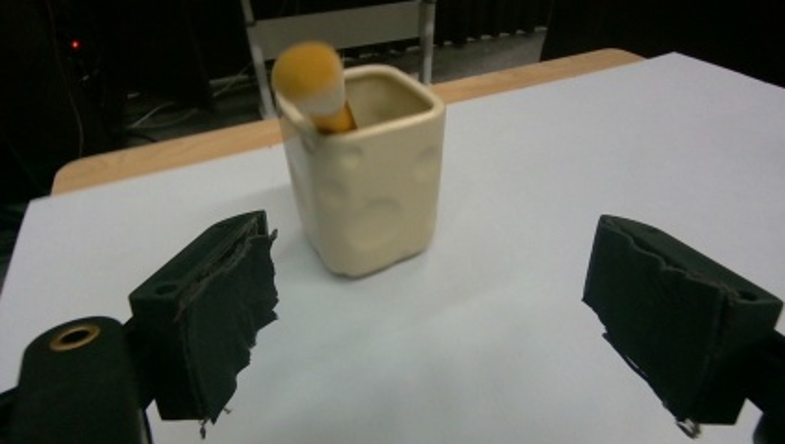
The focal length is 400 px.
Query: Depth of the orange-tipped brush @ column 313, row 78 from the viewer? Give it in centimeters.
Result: 15.5 cm.
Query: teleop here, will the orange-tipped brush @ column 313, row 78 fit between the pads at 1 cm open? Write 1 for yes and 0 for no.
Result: 0
